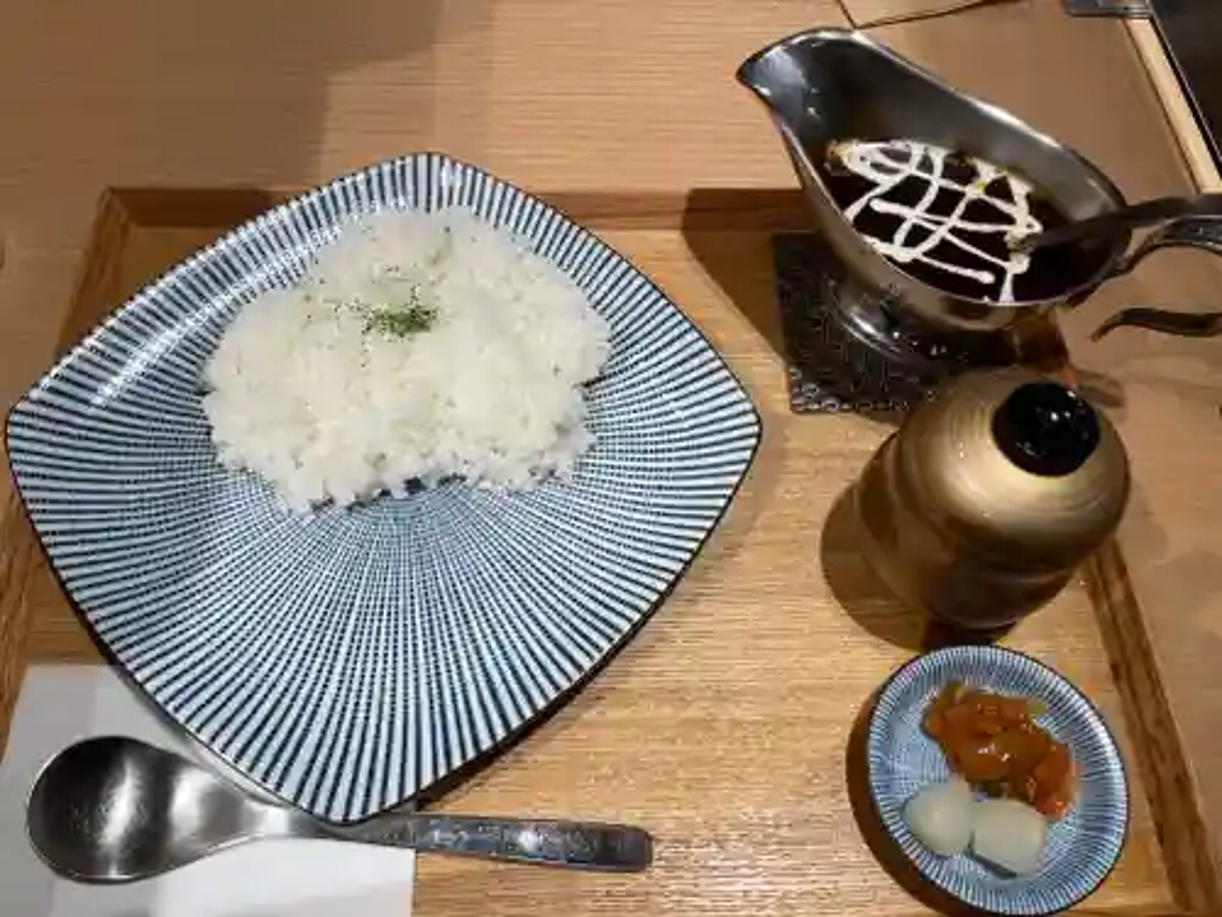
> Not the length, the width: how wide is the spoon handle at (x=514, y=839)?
1.2 centimetres
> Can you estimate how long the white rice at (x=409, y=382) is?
13.0 centimetres
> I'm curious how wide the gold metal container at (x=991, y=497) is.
6.7 centimetres
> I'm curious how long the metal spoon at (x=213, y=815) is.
17.7 centimetres
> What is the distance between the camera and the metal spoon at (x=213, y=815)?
52.3 centimetres
